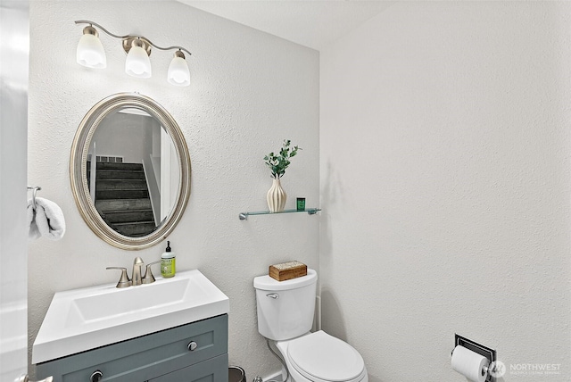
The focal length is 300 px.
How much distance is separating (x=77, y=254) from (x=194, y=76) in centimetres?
113

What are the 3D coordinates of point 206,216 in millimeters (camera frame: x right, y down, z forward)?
(-476, 153, 1783)

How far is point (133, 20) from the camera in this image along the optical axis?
1560 mm

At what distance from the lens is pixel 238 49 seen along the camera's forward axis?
1.90m

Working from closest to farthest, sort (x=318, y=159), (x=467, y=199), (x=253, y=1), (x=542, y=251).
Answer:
(x=542, y=251) < (x=467, y=199) < (x=253, y=1) < (x=318, y=159)

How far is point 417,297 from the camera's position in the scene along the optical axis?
5.34 ft

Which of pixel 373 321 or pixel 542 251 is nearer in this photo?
pixel 542 251

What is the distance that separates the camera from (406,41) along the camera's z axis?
65.4 inches

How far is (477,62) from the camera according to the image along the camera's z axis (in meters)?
1.36

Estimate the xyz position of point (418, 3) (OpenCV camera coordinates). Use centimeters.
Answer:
(72, -101, 159)

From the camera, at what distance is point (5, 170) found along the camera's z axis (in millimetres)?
384

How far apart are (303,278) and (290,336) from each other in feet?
1.20

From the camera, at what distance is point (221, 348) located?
135 centimetres

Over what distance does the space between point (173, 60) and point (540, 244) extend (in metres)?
1.90

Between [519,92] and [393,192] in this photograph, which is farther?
[393,192]

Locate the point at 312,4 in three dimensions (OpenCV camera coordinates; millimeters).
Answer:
(159, -1085, 1726)

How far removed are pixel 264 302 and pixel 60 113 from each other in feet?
4.87

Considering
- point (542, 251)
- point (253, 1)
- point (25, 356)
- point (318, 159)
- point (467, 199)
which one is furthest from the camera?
point (318, 159)

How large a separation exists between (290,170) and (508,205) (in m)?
1.28

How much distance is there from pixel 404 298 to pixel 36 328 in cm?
184

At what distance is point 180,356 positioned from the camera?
1.24 metres

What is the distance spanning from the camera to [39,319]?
1.34m

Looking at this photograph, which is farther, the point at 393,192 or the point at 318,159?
the point at 318,159
